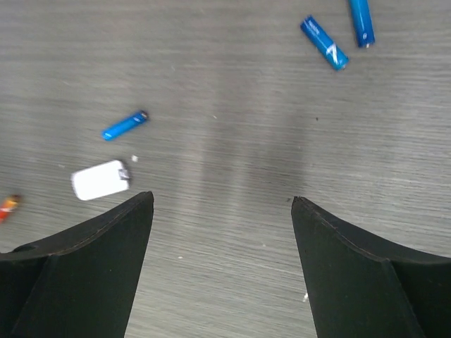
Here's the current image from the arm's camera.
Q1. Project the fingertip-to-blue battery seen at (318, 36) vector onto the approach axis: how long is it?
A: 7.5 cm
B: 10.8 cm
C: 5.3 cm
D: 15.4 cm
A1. B

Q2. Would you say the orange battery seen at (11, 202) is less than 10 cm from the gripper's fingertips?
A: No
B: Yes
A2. A

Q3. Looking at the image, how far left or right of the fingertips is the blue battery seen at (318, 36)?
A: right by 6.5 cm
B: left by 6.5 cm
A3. A

